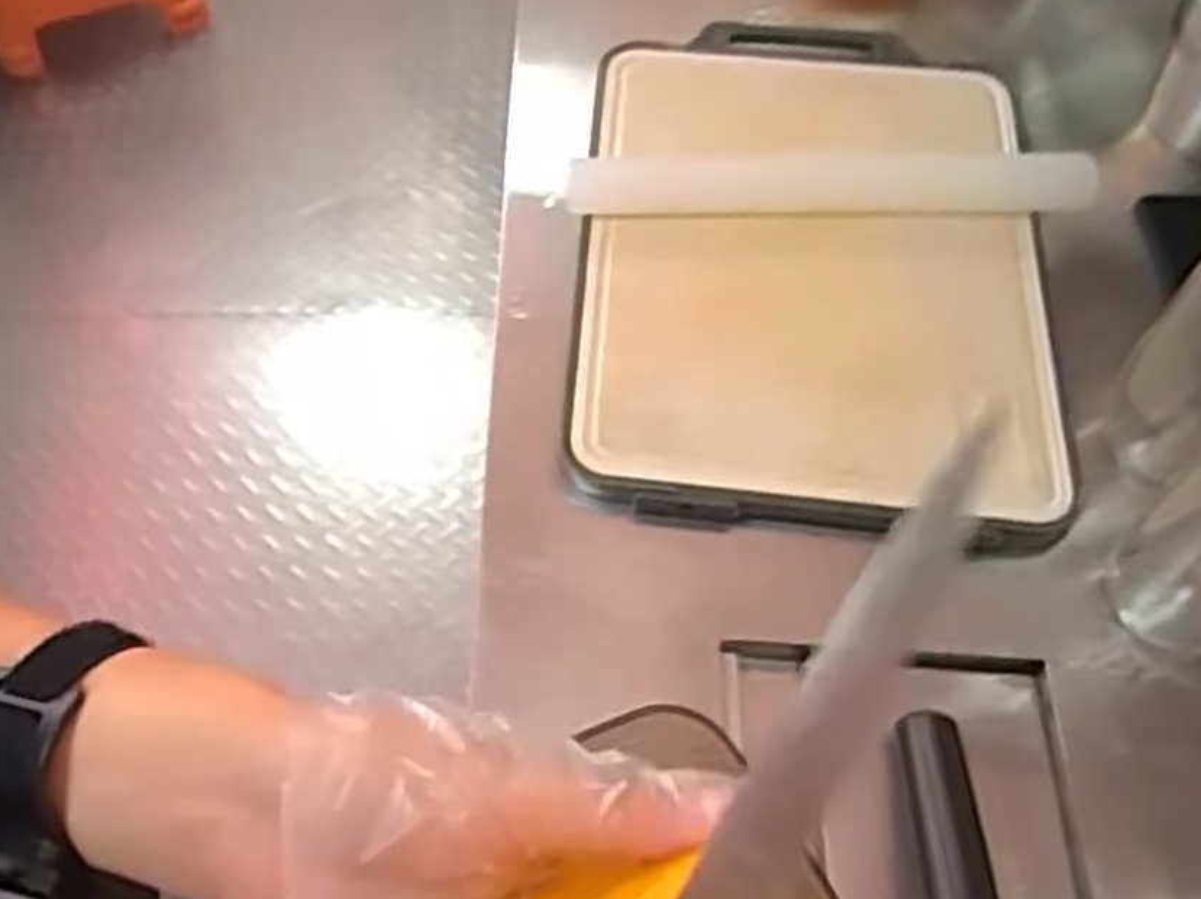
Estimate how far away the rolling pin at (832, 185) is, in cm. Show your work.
Edges: (564, 188), (1103, 182)
Real size ≈ 36.7 cm
Size in pixels = √((1103 − 564)² + (188 − 182)²) = 539 px
Focal length ≈ 1150 px
Depth = focal length × real size ÷ size in pixels = 1150 × 36.7 ÷ 539 = 78.3 cm
